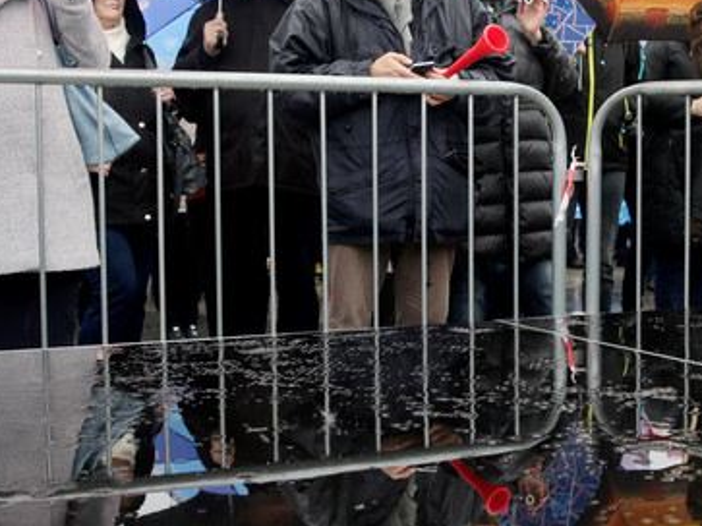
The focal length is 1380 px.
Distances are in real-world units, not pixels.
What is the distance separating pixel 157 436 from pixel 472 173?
9.57 ft

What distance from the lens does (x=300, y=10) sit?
5464 millimetres

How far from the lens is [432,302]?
5556mm

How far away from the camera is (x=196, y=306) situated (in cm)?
723

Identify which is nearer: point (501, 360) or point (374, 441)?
point (374, 441)

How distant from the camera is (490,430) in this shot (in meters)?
2.20

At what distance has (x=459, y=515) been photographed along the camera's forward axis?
1667 millimetres

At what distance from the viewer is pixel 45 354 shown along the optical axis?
3.37m

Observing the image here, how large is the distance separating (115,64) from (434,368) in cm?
428

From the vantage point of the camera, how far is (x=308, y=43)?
544 centimetres

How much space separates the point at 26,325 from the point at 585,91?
3795 mm

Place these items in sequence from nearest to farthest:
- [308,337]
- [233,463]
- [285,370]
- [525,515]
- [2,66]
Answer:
1. [525,515]
2. [233,463]
3. [285,370]
4. [308,337]
5. [2,66]

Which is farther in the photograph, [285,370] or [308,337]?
[308,337]

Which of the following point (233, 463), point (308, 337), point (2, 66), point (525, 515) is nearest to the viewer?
point (525, 515)

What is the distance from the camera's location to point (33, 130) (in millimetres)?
4681

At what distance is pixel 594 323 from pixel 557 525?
7.19 feet

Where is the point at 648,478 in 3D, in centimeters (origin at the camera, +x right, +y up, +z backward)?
(40, -29, -182)

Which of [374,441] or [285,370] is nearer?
[374,441]

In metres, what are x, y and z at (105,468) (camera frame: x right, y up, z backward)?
(-0.34, -0.29, -2.01)

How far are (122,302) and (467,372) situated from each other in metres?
4.02

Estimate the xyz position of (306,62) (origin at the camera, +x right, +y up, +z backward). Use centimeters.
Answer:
(-17, 78, -546)

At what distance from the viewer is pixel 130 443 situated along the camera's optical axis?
7.20ft

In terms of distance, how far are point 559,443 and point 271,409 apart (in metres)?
0.59
